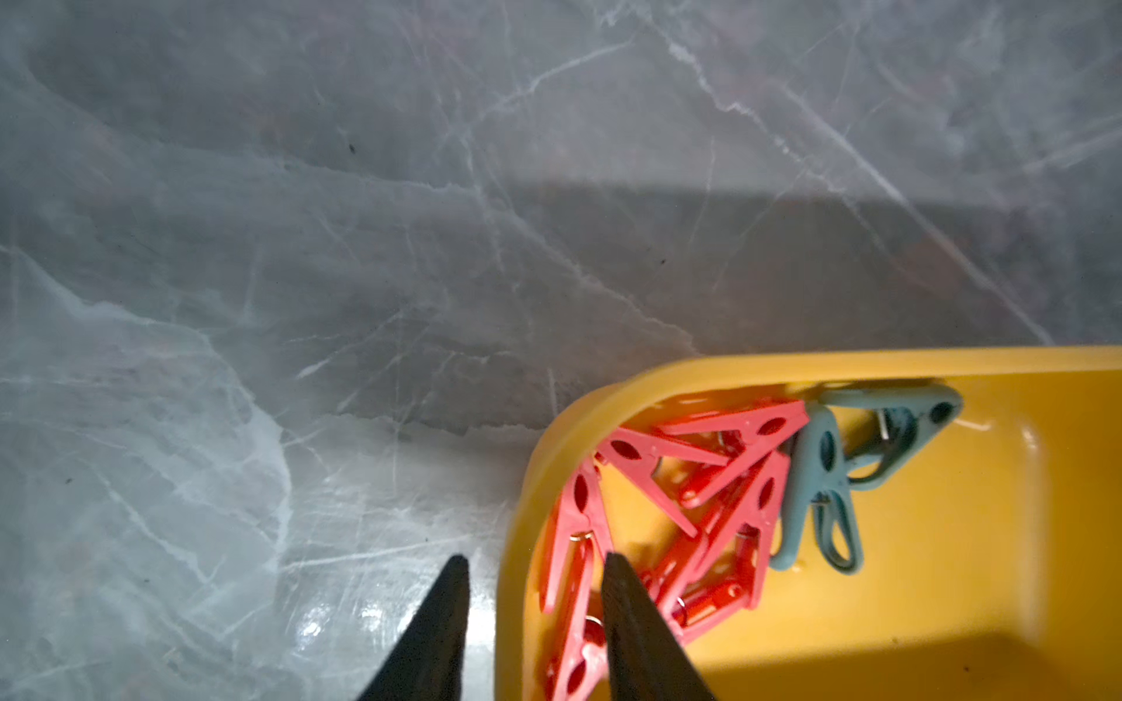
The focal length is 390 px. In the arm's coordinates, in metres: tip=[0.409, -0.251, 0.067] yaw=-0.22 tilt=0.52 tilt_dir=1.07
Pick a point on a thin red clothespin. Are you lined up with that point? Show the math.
Thin red clothespin: pixel (578, 517)
Spot straight below the gripper: (522, 502)
Gap right in the picture ≈ 0.016 m
Gap up in the picture ≈ 0.000 m
Picture right, in the arm's axes = (cos(yaw), sin(yaw)) = (cos(-0.22), sin(-0.22)) = (0.976, -0.218)
Picture up, in the arm's axes = (-sin(yaw), cos(yaw)) = (0.218, 0.976)
Move = gap right * picture right + gap up * picture up = 0.016 * (0.976, -0.218) + 0.000 * (0.218, 0.976) = (0.016, -0.003) m
Goal = tip + move = (0.409, -0.251) + (0.016, -0.003) = (0.425, -0.254) m
Length of the move = sqrt(0.016^2 + (-0.003)^2) = 0.016 m
Lined up (within 0.02 m)? 0.016 < 0.02, so yes
